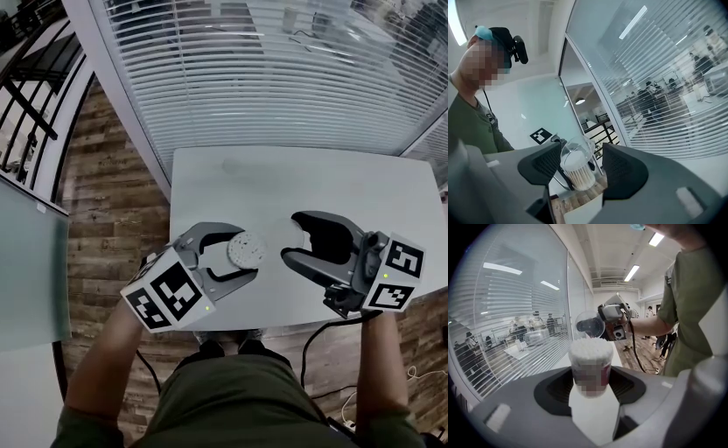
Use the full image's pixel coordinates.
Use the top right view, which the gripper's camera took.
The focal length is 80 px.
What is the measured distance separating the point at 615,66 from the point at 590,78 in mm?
262

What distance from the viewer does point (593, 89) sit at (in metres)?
4.92

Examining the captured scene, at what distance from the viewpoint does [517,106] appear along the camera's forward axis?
1.02 meters

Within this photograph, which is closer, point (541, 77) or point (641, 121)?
point (641, 121)

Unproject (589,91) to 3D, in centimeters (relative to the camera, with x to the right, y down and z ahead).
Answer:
(12.2, -132.8, 483.6)

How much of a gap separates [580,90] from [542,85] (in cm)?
320.9

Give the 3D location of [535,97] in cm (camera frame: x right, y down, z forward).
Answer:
(-97.0, -25.6, 120.4)

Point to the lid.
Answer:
(576,154)

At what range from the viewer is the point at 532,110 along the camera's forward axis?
1132 millimetres

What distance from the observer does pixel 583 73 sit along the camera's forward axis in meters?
1.83

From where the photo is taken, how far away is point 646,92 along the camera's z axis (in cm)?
35.5

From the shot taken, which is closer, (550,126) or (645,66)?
(645,66)

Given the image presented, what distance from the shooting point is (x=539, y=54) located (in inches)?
60.05

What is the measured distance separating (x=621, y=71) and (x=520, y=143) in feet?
5.26

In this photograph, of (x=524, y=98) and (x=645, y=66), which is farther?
(x=524, y=98)

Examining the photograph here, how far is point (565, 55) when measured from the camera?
1.03 meters

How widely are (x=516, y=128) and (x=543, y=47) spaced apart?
6.858 ft

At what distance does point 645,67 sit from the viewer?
307 mm
